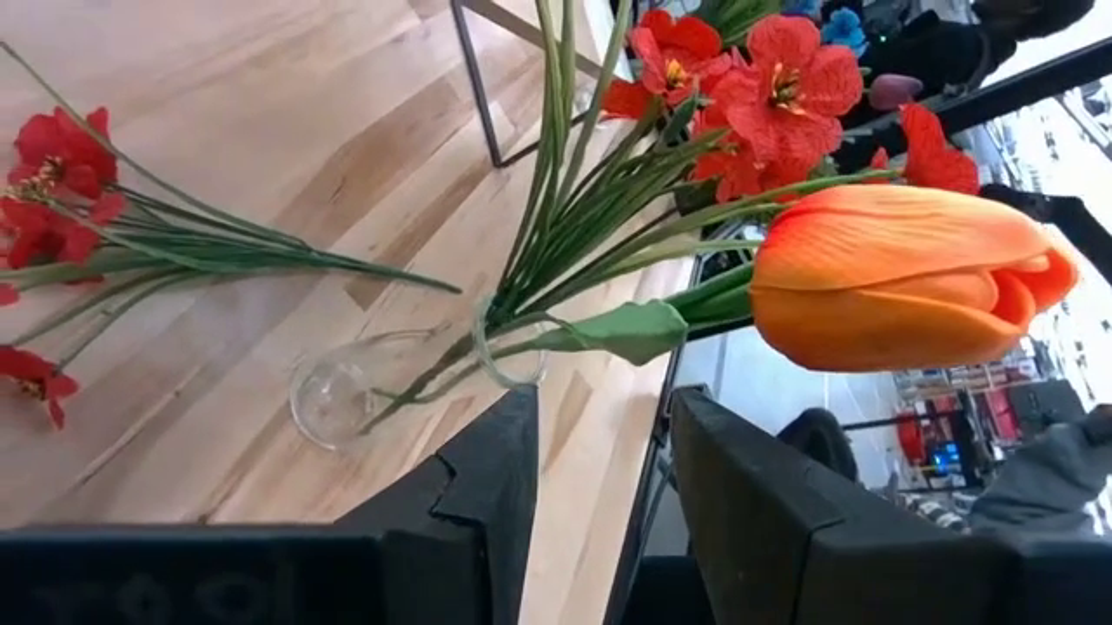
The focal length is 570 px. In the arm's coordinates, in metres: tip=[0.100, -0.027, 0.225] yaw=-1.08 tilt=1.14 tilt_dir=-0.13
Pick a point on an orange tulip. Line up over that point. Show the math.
Orange tulip: pixel (904, 278)
Where the gripper would land: (611, 415)
Offset right in the picture ≈ -0.005 m (measured in the arm's xy plane; from this camera angle, the point appears right of the landing spot)
Offset up in the picture ≈ 0.007 m
Picture right, in the arm's axes = (cos(yaw), sin(yaw)) = (cos(-1.08), sin(-1.08)) = (0.471, -0.882)
Picture up, in the arm's axes = (-sin(yaw), cos(yaw)) = (0.882, 0.471)
Move = offset right × picture right + offset up × picture up = -0.005 × (0.471, -0.882) + 0.007 × (0.882, 0.471) = (0.004, 0.008) m
Target = tip + move = (0.100, -0.027) + (0.004, 0.008) = (0.104, -0.019) m
Length of the move = √(0.004² + 0.008²) = 0.009 m
Lined up before the move (within 0.02 m)? 0.009 < 0.02, so yes
